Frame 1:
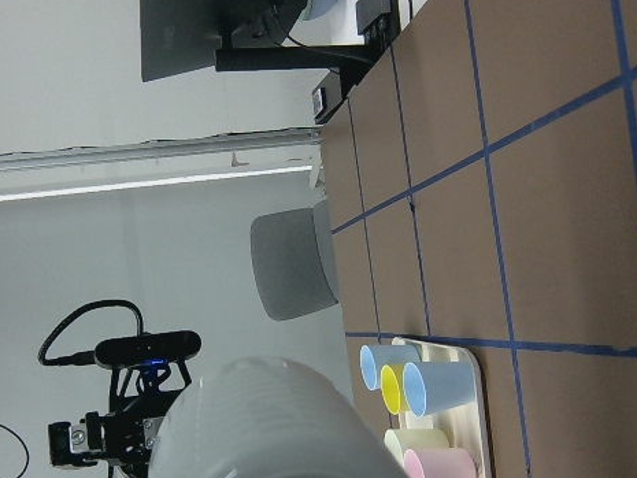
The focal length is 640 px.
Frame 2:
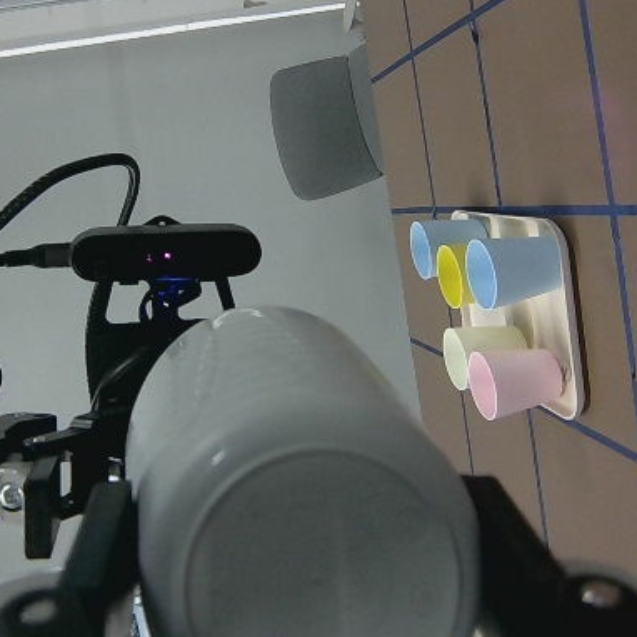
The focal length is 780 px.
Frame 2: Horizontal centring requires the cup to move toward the left.
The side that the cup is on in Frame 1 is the right.
